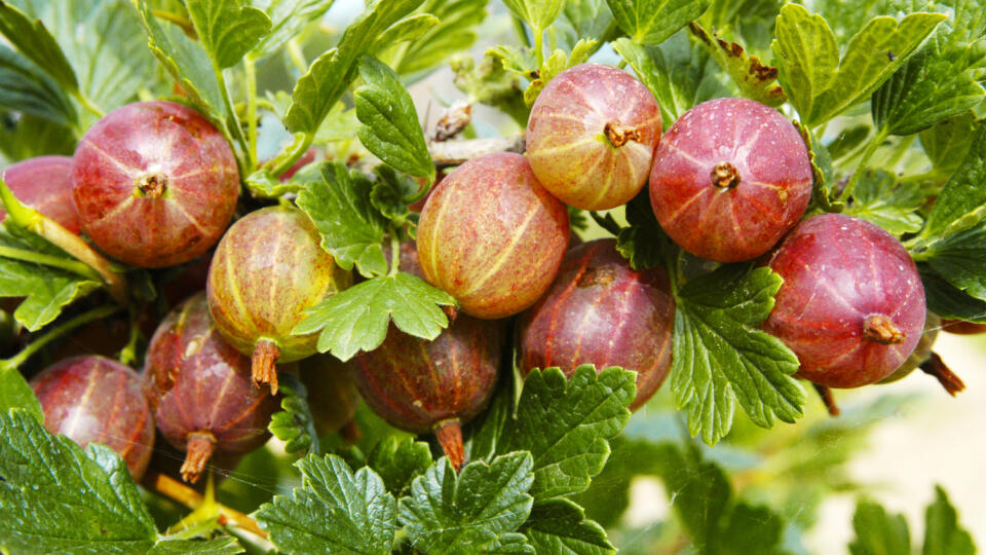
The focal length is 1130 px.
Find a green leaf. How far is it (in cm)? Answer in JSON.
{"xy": [730, 353], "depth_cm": 14.3}
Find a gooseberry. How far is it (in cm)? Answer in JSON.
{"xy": [432, 375], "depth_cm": 15.2}
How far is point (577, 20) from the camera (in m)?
0.172
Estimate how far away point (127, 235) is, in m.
0.154
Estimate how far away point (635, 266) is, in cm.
14.9
